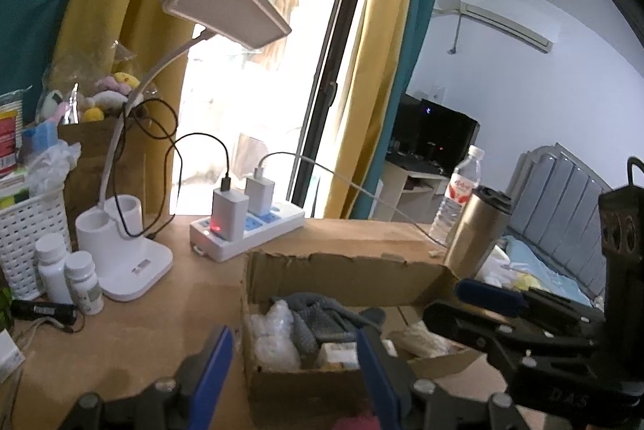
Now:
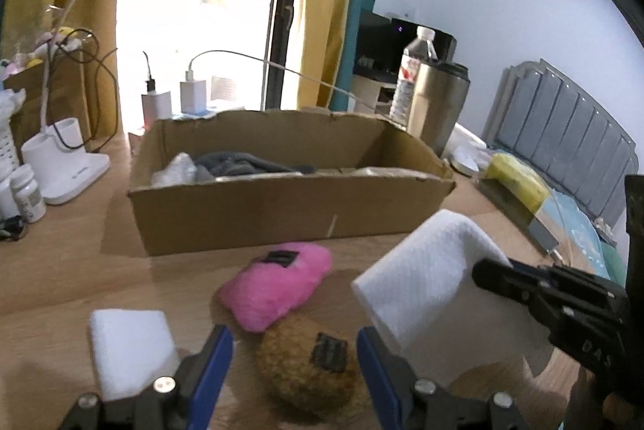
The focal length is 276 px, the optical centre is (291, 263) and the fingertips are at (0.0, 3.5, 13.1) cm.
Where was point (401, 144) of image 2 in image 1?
[455, 289]
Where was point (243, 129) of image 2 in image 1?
[329, 272]
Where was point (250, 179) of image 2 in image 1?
[355, 367]
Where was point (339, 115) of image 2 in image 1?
[410, 262]
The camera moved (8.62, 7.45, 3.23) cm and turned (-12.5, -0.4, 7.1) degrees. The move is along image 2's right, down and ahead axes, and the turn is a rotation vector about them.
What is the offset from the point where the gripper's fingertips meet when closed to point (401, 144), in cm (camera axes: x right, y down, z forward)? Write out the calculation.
Same point in image 1: (455, 289)
Lens distortion: too large to triangulate
Depth by eye ≈ 26.8 cm
Right of the camera ≈ 12.2 cm
Down from the camera ≈ -13.2 cm
From the fingertips = (right, down, depth) - fingertips = (12.2, -13.2, 26.8) - (0.0, 3.5, 13.1) = (12.2, -16.7, 13.7) cm
Would the fingertips close on that exact spot? no
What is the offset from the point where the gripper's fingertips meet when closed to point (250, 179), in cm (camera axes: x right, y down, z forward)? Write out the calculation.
Same point in image 1: (355, 367)
Lens distortion: too large to triangulate
Depth by eye ≈ 15.6 cm
Right of the camera ≈ -2.4 cm
Down from the camera ≈ -4.9 cm
From the fingertips = (right, down, depth) - fingertips = (-2.4, -4.9, 15.6) - (0.0, 3.5, 13.1) = (-2.4, -8.4, 2.5) cm
Would the fingertips close on that exact spot? no
